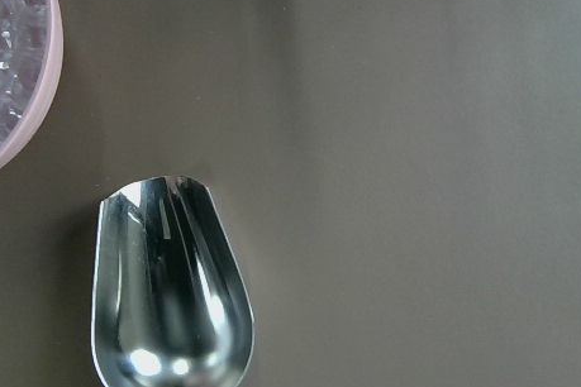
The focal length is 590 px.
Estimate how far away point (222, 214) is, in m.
0.391
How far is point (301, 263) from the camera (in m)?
0.390
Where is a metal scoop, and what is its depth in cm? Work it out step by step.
Pixel: (172, 316)
Endpoints: (91, 331), (252, 331)
Size in pixels = 252 - 91 = 161 px
Physical size ~ 9.7 cm
Depth = focal length * physical size / size in pixels = 590 * 9.7 / 161 = 35.5 cm
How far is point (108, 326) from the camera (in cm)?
35.7
